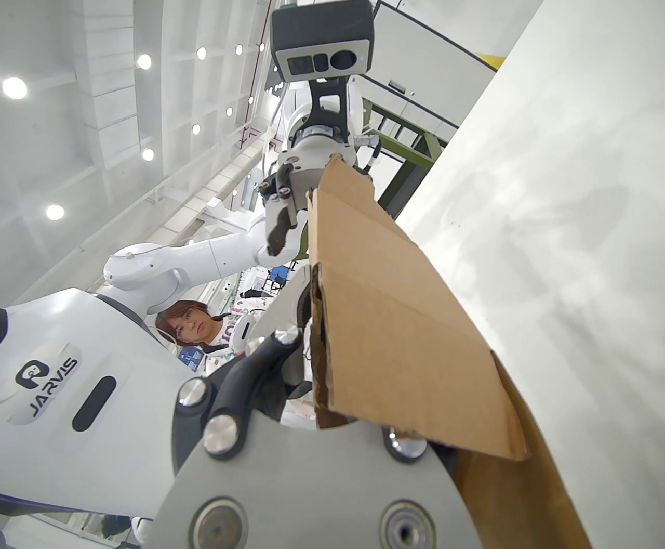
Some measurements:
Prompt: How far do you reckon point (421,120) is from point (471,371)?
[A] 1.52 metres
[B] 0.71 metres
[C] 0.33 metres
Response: A

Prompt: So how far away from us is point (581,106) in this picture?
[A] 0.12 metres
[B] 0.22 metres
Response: B

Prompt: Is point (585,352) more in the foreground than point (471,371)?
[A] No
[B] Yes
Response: A

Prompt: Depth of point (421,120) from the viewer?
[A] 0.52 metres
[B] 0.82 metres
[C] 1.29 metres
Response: C

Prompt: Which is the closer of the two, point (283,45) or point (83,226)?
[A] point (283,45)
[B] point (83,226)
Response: A

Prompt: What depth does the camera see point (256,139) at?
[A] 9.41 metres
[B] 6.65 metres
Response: B

